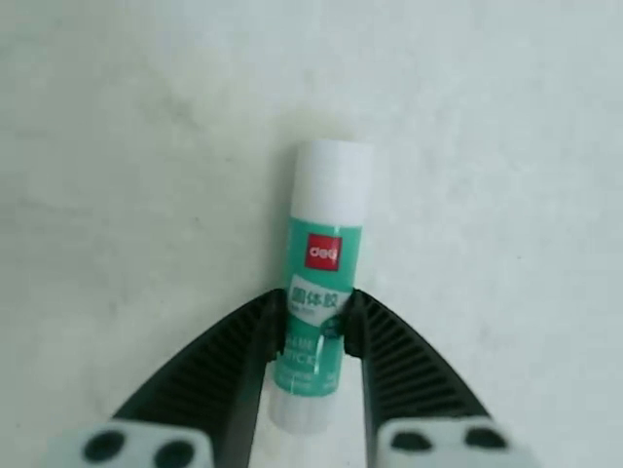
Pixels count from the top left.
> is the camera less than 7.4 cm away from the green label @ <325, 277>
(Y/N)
N
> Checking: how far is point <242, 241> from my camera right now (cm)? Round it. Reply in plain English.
Point <242, 241> is at a depth of 14 cm.
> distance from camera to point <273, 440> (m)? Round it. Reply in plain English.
Seen from the camera, point <273, 440> lies at a depth of 0.16 m.
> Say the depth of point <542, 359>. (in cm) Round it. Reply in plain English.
In this image, the depth of point <542, 359> is roughly 16 cm.
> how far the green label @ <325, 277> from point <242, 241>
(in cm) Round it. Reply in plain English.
The direct distance between the green label @ <325, 277> and point <242, 241> works out to 3 cm.
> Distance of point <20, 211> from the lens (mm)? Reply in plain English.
In this image, the depth of point <20, 211> is roughly 127 mm.
